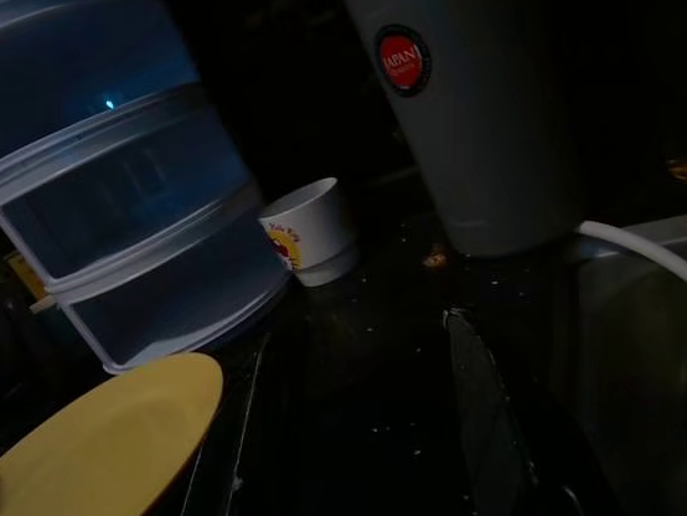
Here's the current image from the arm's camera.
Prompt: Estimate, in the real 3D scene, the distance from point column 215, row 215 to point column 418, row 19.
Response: 24.2 cm

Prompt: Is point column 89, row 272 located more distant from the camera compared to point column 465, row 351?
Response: yes

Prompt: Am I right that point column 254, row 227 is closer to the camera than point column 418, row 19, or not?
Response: no

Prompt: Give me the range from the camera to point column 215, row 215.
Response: 45.4 cm

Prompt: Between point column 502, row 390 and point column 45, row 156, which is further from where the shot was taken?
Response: point column 45, row 156

